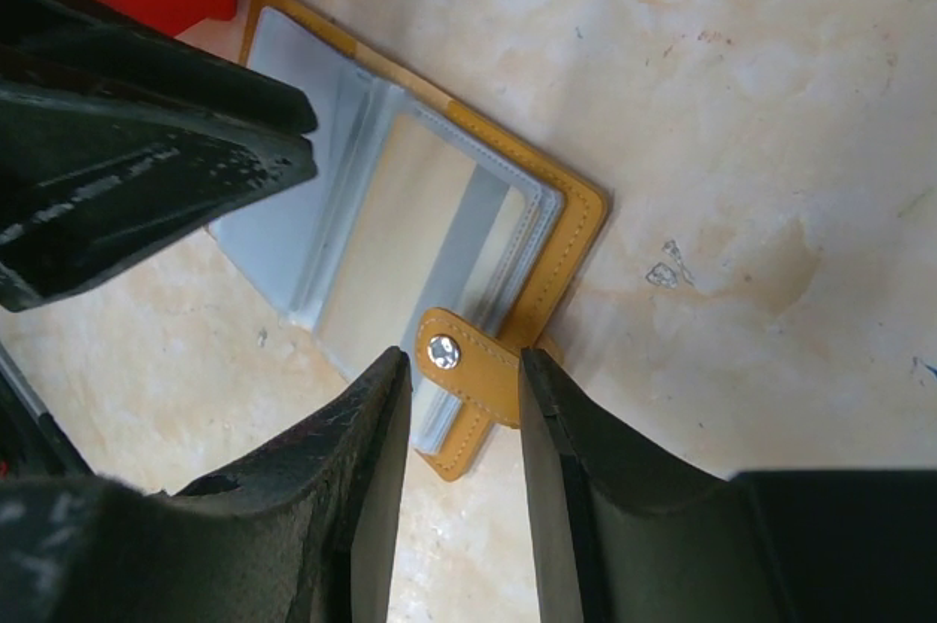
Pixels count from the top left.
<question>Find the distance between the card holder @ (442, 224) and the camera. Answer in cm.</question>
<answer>18.9 cm</answer>
